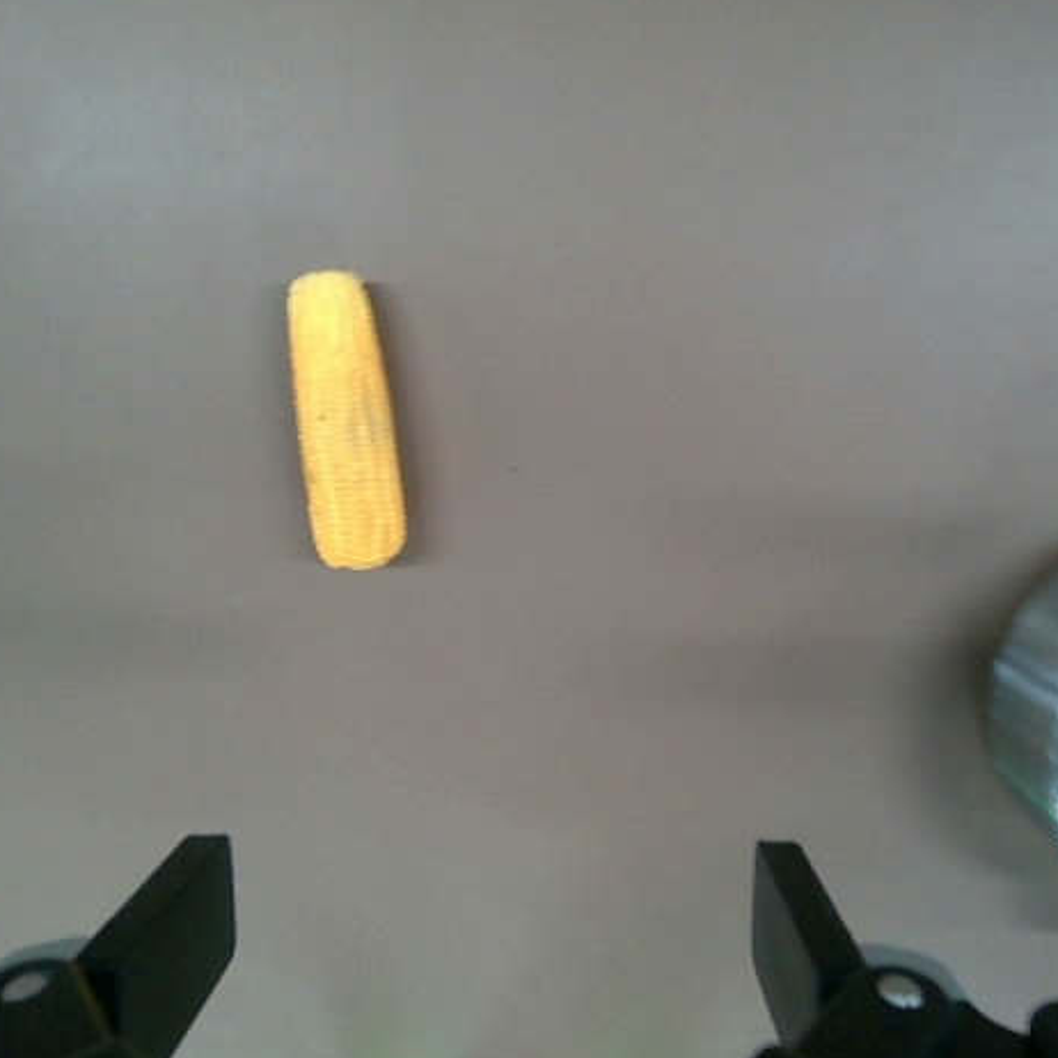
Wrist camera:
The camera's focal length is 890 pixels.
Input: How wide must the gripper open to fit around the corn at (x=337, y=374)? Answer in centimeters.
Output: 4.6
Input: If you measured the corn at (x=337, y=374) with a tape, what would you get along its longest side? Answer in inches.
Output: 6.0
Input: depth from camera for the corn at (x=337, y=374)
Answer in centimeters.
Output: 44.4
